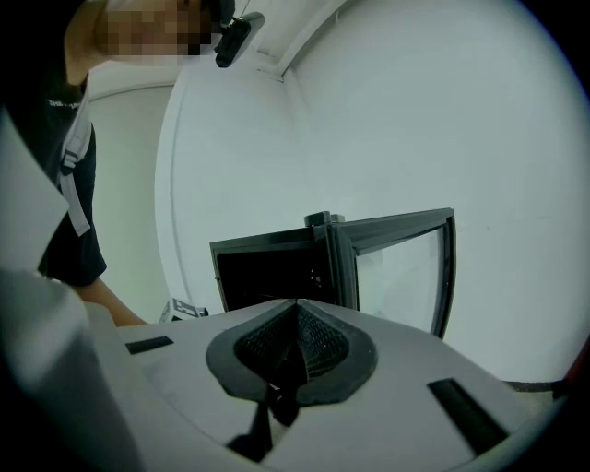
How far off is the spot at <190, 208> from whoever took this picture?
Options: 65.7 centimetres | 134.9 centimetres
65.7 centimetres

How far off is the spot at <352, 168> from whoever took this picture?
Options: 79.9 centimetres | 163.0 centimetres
79.9 centimetres

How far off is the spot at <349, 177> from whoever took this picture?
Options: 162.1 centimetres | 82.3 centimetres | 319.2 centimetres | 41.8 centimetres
82.3 centimetres

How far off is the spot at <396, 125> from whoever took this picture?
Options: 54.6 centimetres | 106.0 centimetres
54.6 centimetres

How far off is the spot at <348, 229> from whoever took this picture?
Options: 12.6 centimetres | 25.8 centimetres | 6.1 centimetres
12.6 centimetres

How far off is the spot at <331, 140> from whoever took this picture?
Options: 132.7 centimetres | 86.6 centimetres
86.6 centimetres

